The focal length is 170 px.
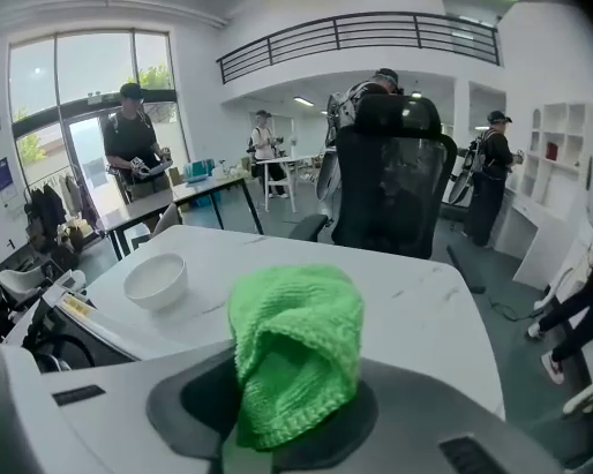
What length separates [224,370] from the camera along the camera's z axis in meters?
0.06

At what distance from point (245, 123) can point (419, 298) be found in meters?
5.90

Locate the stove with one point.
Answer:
[64, 333]

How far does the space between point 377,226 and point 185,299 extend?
31.49 inches

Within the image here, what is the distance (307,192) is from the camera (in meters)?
3.64

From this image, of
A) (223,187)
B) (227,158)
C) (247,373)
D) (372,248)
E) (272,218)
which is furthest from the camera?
(227,158)

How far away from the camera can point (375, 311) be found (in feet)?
0.69

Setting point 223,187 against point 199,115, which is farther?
point 199,115

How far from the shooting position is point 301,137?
5.03 m

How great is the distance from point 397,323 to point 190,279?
0.32 metres

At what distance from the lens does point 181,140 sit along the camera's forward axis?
3443 mm

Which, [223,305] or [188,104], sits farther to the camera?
[188,104]

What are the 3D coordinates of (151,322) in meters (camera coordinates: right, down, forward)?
(-0.199, 0.118, 0.175)

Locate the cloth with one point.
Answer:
(293, 343)

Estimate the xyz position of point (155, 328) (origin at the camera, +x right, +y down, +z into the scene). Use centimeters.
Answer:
(-18.7, 12.1, 16.8)

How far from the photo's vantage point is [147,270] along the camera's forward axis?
21.3 centimetres

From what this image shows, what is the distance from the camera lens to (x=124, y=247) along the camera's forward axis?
674 millimetres

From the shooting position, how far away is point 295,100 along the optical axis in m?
4.52

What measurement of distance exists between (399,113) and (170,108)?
4739mm
